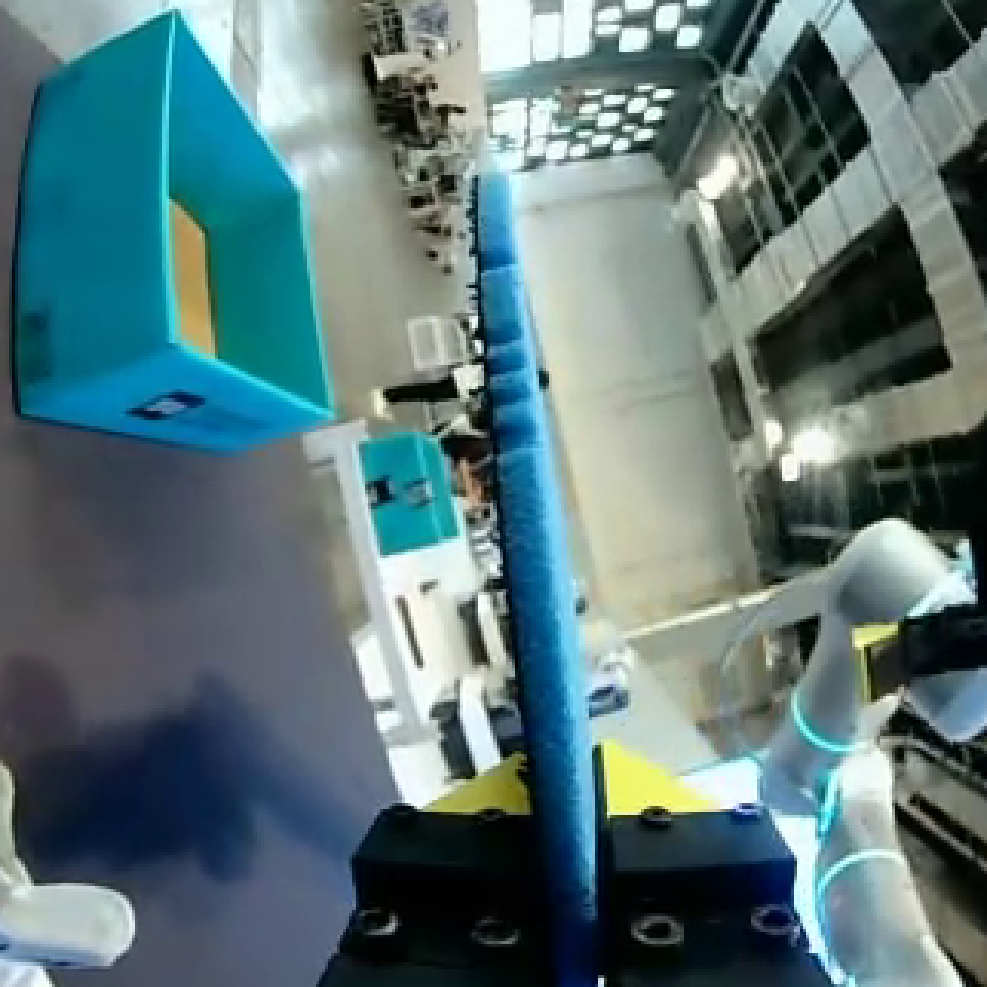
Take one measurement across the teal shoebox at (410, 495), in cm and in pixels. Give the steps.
Actual span ≈ 27.5 cm
Edges: (399, 436), (421, 548)
Span in pixels = √((421 - 399)² + (548 - 436)²) = 114 px
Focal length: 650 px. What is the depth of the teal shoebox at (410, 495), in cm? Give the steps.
Depth = focal length × actual span / span in pixels = 650 × 27.5 / 114 = 156.8 cm
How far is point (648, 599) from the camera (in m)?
8.922
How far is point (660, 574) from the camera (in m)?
8.959
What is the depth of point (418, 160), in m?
8.134
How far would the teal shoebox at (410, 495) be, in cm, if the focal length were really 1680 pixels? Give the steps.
Depth = focal length × actual span / span in pixels = 1680 × 27.5 / 114 = 405.3 cm
